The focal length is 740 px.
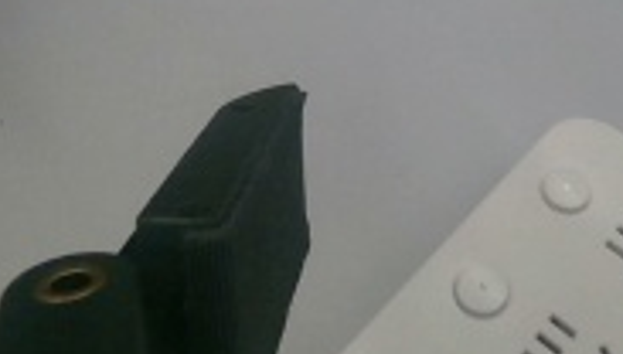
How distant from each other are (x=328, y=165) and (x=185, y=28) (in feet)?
0.279

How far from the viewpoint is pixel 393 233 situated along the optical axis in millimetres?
246

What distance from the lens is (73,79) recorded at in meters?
0.283

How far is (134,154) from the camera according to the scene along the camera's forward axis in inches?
10.42

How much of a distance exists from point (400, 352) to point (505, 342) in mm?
28

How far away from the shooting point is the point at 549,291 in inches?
7.85

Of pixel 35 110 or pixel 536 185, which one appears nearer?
pixel 536 185

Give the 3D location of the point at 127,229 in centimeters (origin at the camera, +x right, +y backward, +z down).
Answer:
(-5.7, -25.0, 1.6)

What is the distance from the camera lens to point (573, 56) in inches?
11.25

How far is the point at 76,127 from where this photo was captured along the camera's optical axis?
0.888 ft

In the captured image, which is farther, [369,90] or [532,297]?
[369,90]

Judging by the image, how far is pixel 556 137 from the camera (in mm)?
226

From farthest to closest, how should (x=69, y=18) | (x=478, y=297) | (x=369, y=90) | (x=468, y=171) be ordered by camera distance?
1. (x=69, y=18)
2. (x=369, y=90)
3. (x=468, y=171)
4. (x=478, y=297)

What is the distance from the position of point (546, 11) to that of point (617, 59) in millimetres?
37

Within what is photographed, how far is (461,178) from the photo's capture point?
0.843 ft

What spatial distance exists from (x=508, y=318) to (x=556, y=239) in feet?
0.093

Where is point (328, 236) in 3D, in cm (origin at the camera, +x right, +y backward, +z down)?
(0.7, -24.6, 1.9)

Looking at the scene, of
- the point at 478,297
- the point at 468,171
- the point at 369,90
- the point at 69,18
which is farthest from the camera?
the point at 69,18

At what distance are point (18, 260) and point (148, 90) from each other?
0.239 ft

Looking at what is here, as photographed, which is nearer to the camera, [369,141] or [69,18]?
[369,141]

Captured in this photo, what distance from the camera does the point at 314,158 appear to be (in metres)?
0.263

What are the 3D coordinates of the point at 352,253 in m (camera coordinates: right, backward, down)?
(0.014, -0.243, 0.024)
